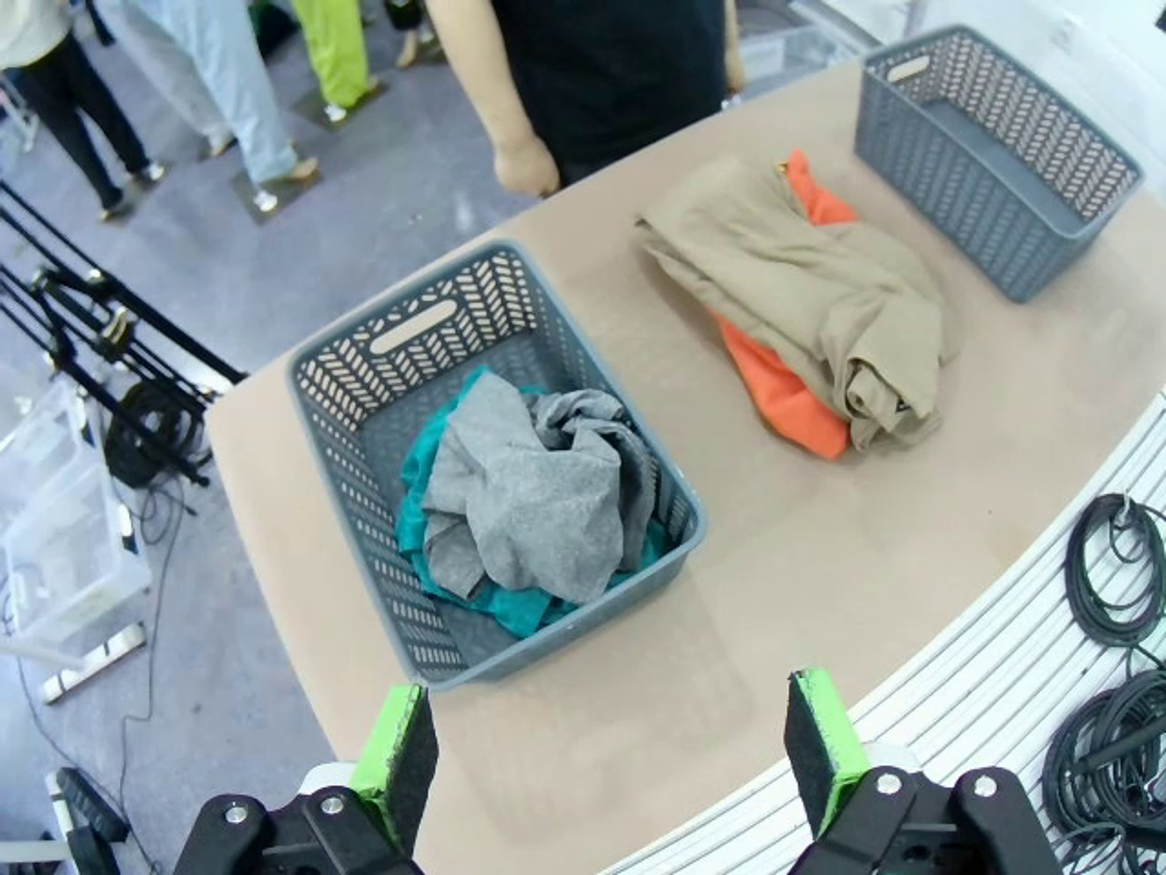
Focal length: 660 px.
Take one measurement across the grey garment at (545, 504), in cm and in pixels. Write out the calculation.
Physical span ≈ 17.3 cm
Opposite edges: (433, 472), (643, 533)
Apparent span = √((643 − 433)² + (533 − 472)²) = 219 px
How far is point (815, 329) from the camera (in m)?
0.521
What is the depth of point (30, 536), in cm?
147.5
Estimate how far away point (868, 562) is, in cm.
52.4
